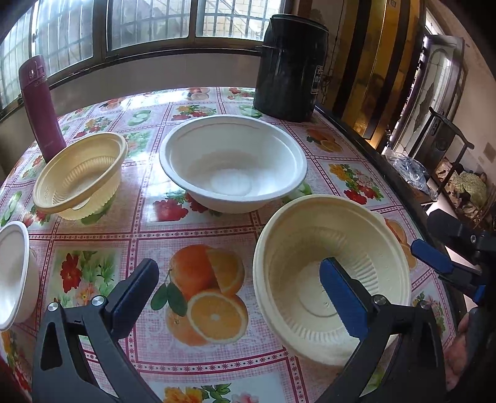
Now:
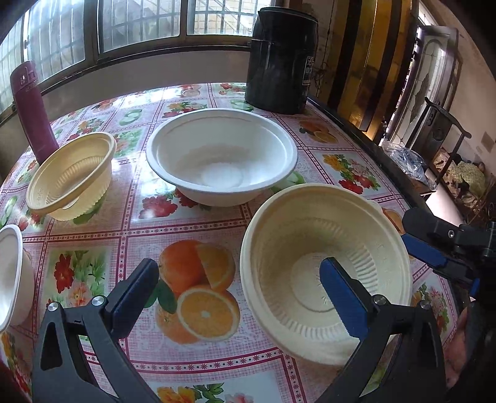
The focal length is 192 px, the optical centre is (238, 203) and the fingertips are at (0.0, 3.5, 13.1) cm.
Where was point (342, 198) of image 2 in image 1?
[347, 209]
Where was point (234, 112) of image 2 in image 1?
[244, 119]
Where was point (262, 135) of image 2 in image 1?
[271, 143]
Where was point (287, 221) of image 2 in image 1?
[296, 230]
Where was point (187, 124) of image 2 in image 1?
[199, 129]
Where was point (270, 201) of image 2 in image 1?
[281, 211]
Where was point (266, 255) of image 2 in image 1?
[276, 264]
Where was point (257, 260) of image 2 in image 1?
[268, 267]
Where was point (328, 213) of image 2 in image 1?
[334, 224]
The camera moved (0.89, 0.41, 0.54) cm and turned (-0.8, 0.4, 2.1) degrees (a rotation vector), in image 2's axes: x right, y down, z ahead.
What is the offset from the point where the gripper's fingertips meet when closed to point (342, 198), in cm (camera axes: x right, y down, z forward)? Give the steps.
Match in image 1: (347, 209)
Lens distortion: too large to triangulate
Depth by eye ~ 15.6 cm
Right of the camera ~ 9.4 cm
Down from the camera ~ -0.4 cm
Offset = (right, down, depth) - fingertips = (9.4, -0.4, 15.6) - (0.0, 3.5, 13.1) = (9.4, -3.9, 2.5) cm
Between the fingers? no
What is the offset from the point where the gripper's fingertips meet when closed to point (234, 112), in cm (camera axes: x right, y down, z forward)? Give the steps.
Match in image 1: (244, 119)
Lens distortion: small
With the camera's turn undone = (244, 119) rotated by (0.8, -0.4, -2.1) degrees = (240, 116)
Parallax in x = 240 - 234 = 6 px, too small to triangulate
Depth by eye ~ 22.5 cm
Right of the camera ~ -0.5 cm
Down from the camera ~ -11.7 cm
Offset = (right, down, depth) - fingertips = (-0.5, -11.7, 22.5) - (0.0, 3.5, 13.1) = (-0.5, -15.2, 9.4) cm
Between the fingers? no
